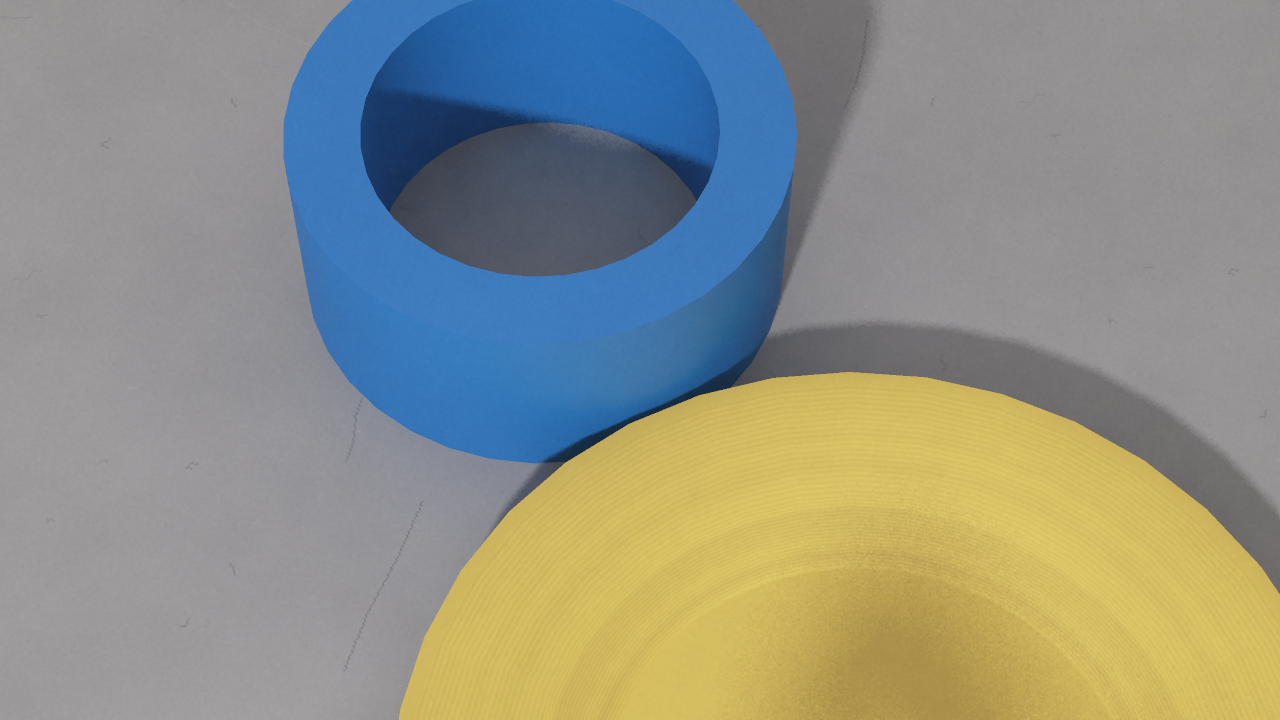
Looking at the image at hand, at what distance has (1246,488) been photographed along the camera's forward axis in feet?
1.811

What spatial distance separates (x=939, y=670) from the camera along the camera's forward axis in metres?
0.524

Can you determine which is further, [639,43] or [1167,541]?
[639,43]

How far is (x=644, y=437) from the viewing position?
539 mm

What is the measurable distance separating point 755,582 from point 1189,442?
102mm

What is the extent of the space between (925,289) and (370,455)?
13.0cm

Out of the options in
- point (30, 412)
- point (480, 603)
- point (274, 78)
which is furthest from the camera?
point (274, 78)

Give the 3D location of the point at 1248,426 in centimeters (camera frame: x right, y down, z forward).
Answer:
(13.3, 1.5, 56.0)

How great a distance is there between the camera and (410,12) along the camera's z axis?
55.8 centimetres

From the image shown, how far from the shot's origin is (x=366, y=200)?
531 mm

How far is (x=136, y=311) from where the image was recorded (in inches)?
22.58

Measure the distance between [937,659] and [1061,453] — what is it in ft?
0.170

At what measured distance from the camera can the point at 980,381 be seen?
56.6 cm

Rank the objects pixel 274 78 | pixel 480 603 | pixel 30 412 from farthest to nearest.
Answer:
pixel 274 78
pixel 30 412
pixel 480 603

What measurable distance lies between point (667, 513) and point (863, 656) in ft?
0.164

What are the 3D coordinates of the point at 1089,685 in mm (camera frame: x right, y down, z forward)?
(92, 66, 523)

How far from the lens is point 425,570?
540 mm

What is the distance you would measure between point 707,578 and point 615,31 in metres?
0.125

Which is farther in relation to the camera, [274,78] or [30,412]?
[274,78]

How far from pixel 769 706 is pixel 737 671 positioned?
0.010m

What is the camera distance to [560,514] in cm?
53.0

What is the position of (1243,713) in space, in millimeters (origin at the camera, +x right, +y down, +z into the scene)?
(120, 70, 511)

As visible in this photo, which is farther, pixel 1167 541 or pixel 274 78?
pixel 274 78
